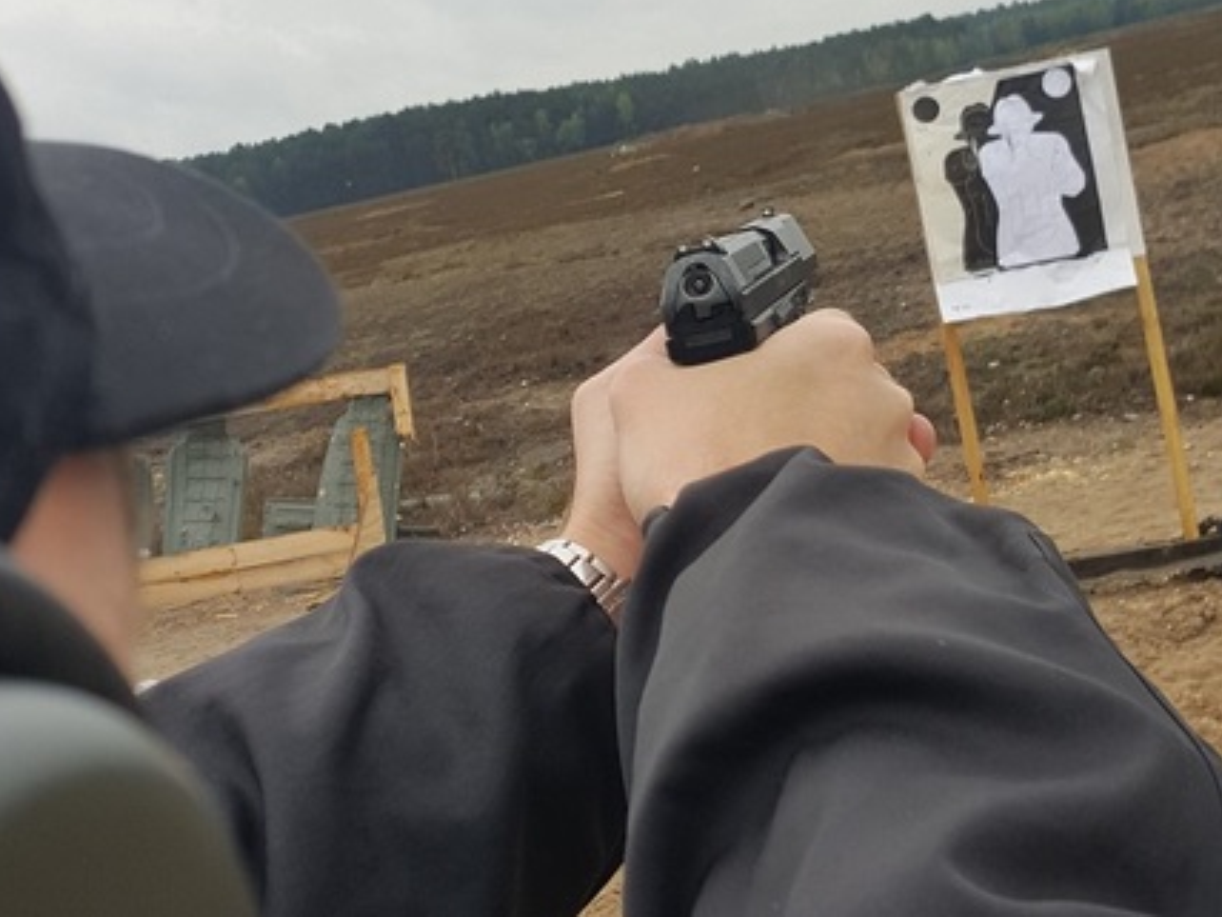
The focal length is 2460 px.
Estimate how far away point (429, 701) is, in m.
1.189
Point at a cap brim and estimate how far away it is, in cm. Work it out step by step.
Position in the image: (181, 289)
Edge pixels: (52, 144), (272, 392)
Size in pixels = √((272 − 52)² + (392 − 144)²) = 332 px
Real size ≈ 12.0 cm
Distance = focal length × real size ÷ size in pixels = 2460 × 12.0 ÷ 332 = 88.9 cm
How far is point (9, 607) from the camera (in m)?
0.653
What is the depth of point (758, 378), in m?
1.195
